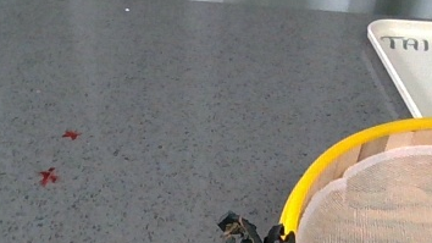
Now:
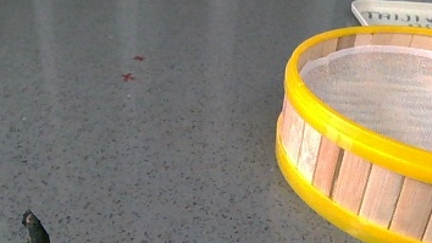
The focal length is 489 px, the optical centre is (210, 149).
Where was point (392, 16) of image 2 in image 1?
[420, 44]
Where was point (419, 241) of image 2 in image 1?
out of view
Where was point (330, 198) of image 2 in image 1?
out of view
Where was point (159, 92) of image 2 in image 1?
[88, 205]
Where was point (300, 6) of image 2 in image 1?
[300, 25]
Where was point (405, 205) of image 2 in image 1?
out of view
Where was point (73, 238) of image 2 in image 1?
out of view
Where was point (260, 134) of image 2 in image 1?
out of view
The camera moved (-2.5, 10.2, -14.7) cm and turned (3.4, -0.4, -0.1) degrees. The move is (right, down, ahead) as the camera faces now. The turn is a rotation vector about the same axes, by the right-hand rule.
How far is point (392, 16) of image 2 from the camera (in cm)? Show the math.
Same point in image 1: (420, 44)
Lens distortion: small
Corrected for the turn = (420, 44) rotated by (-3.4, 0.4, 0.1) degrees = (422, 74)
Parallax in y = 74 − 16 = 58 px
Pixels from centre = 74 − 149 = -75 px
Depth = (focal length × move down − pixels from centre × move ahead) / parallax = (489 × 10.2 − (-75) × (-14.7)) / 58 = (4987.8 − 1102.5) / 58 = 3885.3 / 58 = 67.0 cm
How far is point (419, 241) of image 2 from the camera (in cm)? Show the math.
Same point in image 1: out of view, so can't triangulate
Estimated depth ≈ 25.9 cm
